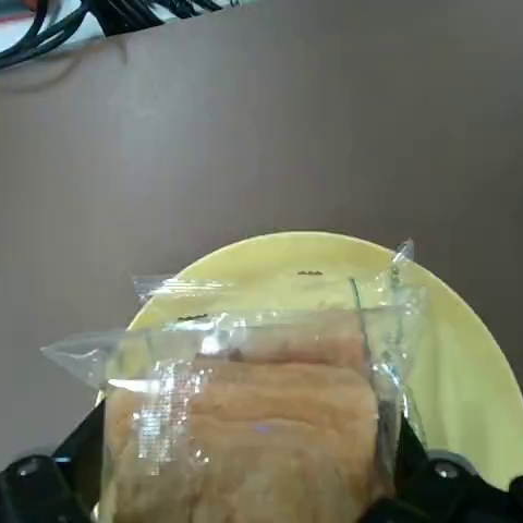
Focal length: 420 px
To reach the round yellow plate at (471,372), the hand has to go right.
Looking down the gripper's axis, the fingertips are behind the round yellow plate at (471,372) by 28 mm.
